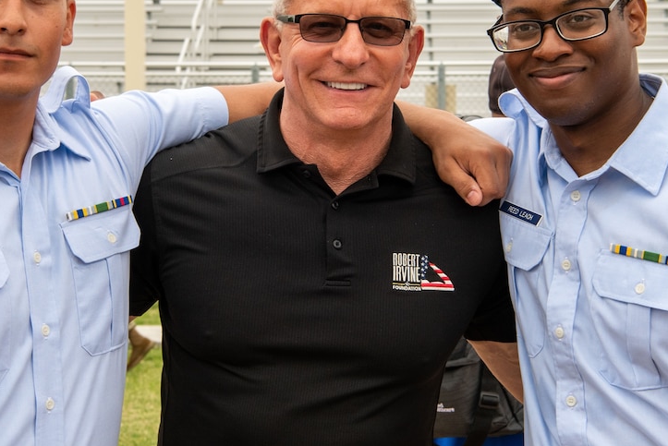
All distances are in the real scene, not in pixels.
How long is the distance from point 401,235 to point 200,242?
1.37 feet

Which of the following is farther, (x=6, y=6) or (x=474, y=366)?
(x=474, y=366)

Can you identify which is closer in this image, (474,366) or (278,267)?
(278,267)

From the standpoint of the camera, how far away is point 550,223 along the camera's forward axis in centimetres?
256

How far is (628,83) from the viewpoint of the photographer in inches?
98.7

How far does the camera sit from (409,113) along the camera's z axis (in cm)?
298

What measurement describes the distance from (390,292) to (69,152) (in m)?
0.70

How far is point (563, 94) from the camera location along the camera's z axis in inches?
97.1

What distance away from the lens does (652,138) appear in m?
2.46

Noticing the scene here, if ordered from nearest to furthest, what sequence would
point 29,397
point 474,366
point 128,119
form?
1. point 29,397
2. point 128,119
3. point 474,366

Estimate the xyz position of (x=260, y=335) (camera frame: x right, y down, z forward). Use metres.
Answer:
(-0.15, 0.22, 2.51)

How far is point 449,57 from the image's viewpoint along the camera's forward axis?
71.5 feet

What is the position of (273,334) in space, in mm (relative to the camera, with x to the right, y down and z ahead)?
(-120, 220, 2502)

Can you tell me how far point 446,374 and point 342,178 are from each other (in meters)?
1.08

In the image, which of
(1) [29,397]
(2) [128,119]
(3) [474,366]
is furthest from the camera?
(3) [474,366]

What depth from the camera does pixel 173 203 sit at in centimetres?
266

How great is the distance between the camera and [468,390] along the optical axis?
3.56 meters

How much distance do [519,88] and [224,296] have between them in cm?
72

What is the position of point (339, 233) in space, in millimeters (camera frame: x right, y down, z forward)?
(11, 21, 2599)

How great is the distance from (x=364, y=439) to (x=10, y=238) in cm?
79

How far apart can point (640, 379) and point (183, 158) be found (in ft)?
3.47

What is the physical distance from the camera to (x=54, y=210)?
2.36 metres
